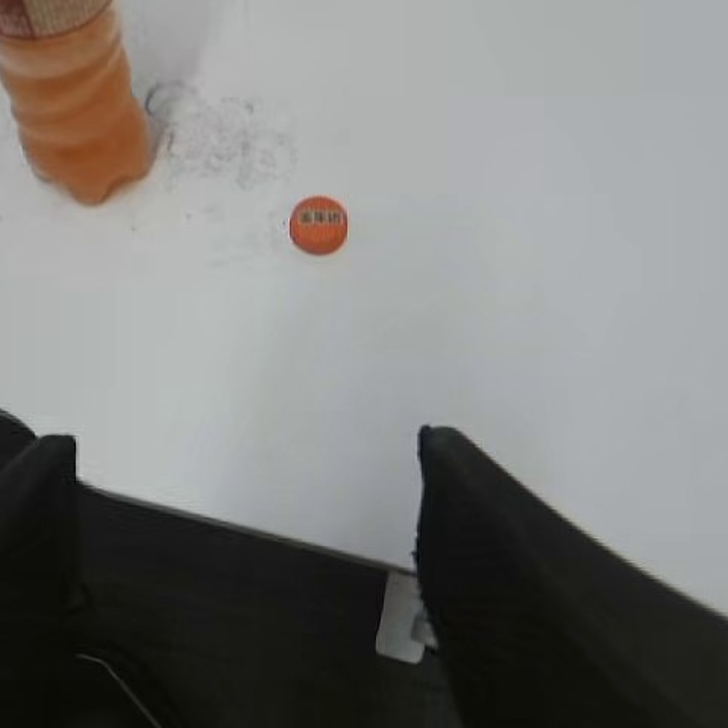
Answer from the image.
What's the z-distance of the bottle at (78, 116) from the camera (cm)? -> Estimated at 32.4 cm.
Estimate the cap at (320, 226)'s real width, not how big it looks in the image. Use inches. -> roughly 1.1 in
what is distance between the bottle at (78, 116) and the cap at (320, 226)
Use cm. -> Around 12.3 cm, point to point.
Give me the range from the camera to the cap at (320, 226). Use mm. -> I'd say 364 mm.
